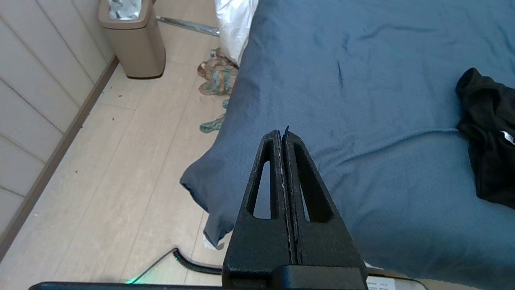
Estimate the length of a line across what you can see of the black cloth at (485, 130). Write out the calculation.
Real size: about 21.3 cm
Endpoints: (485, 76), (485, 199)
Size in pixels = 199 - 76 = 123 px
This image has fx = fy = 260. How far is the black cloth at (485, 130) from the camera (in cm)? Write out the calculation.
Distance from the camera = focal length * real size / size in pixels = 260 * 21.3 / 123 = 45.0 cm
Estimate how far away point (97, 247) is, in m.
0.88
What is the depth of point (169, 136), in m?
1.08
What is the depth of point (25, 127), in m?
0.86
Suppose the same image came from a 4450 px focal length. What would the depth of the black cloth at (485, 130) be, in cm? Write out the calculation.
Distance from the camera = focal length * real size / size in pixels = 4450 * 21.3 / 123 = 770.6 cm
